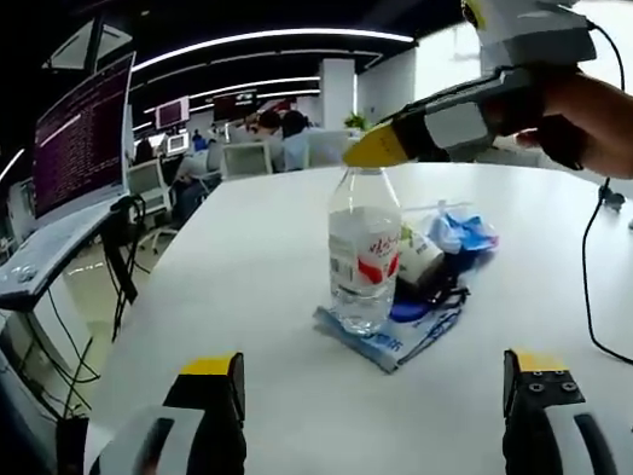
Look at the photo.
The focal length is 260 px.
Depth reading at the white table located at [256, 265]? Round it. 39 cm
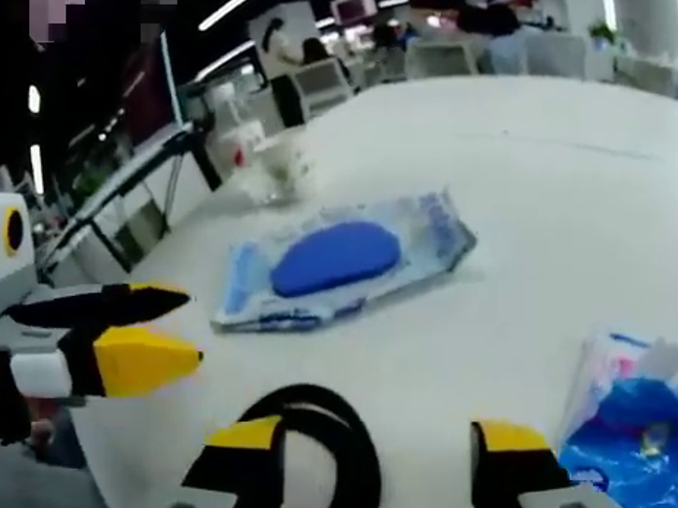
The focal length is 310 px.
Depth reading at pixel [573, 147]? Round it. 30 cm
